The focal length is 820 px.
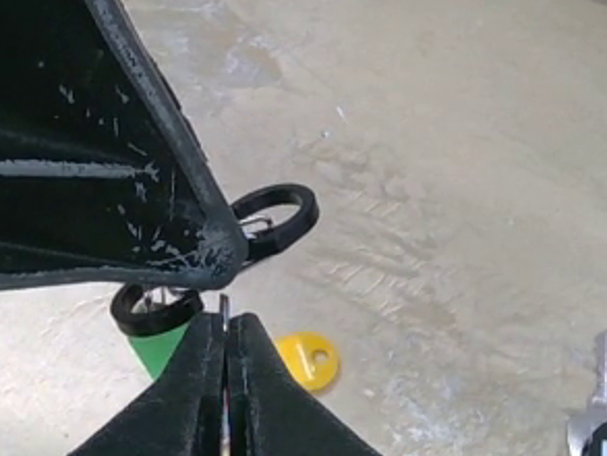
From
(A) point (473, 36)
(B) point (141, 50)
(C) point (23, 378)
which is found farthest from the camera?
(A) point (473, 36)

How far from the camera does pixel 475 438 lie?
0.281 meters

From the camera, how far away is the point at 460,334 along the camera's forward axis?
29.9 cm

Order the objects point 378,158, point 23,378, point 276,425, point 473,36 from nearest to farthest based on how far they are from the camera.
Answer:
point 276,425 < point 23,378 < point 378,158 < point 473,36

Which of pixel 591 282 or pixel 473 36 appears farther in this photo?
pixel 473 36

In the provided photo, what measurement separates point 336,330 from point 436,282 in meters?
0.042

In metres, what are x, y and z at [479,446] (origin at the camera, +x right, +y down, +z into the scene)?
(0.059, 0.074, 0.280)

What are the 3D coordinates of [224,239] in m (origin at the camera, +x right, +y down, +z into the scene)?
(-0.015, 0.002, 0.156)

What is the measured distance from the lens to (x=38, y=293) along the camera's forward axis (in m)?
0.303

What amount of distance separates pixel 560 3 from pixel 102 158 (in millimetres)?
297

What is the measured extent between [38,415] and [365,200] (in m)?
0.148

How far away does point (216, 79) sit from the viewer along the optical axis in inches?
13.87

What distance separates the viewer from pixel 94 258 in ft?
0.475

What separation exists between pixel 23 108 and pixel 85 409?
0.600ft

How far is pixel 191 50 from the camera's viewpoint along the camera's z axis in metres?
0.360

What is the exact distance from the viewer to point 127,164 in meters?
0.136

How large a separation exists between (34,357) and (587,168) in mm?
227

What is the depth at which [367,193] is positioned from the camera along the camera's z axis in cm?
32.7

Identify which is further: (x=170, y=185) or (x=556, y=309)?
(x=556, y=309)

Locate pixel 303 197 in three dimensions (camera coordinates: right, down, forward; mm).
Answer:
(0, -6, 175)

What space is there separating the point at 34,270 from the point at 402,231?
0.202m

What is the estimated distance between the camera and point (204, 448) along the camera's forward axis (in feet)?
0.281

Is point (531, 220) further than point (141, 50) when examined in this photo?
Yes
